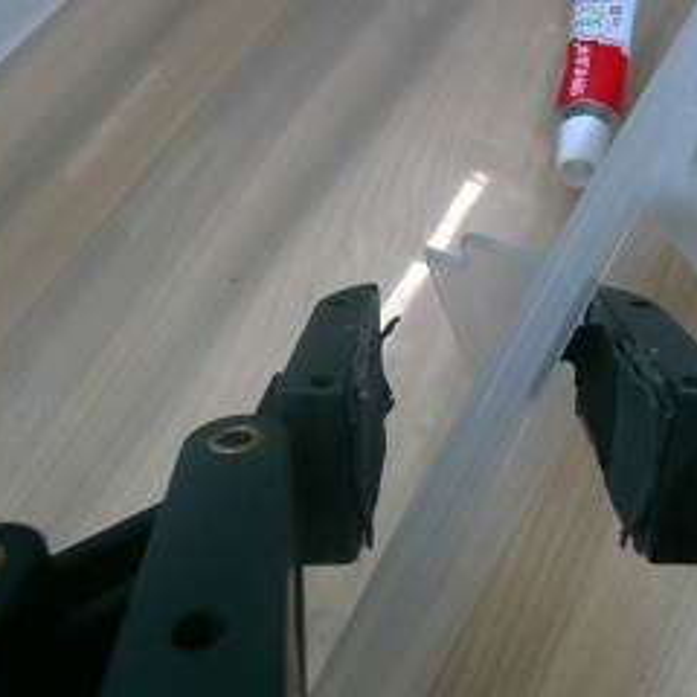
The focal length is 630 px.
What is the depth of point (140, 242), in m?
0.215
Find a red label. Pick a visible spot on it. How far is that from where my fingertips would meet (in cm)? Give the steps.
Where the fingertips would meet: pixel (495, 360), depth ≈ 11.2 cm
Red label: pixel (593, 76), depth ≈ 18.6 cm
Forward = object depth − fingertip depth = 18.6 − 11.2 = 7.4 cm
Right of the fingertips ≈ 3.6 cm
Down from the fingertips ≈ -8.2 cm
Total distance = √(forward² + right² + down²) = √(7.4² + 3.6² + (-8.2)²) = 11.6 cm
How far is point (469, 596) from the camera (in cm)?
15.5
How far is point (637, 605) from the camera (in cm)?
14.9
